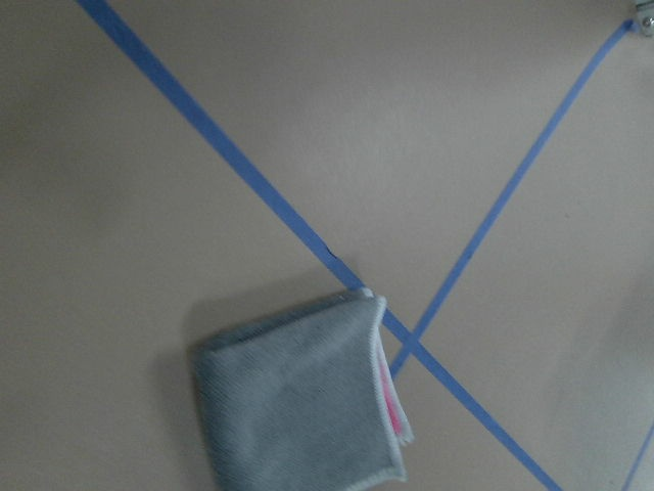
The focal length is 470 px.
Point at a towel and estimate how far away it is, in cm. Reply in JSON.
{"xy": [302, 414], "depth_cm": 29.8}
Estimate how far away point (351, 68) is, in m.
0.326
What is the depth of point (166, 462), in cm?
27.1
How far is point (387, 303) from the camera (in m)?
0.339
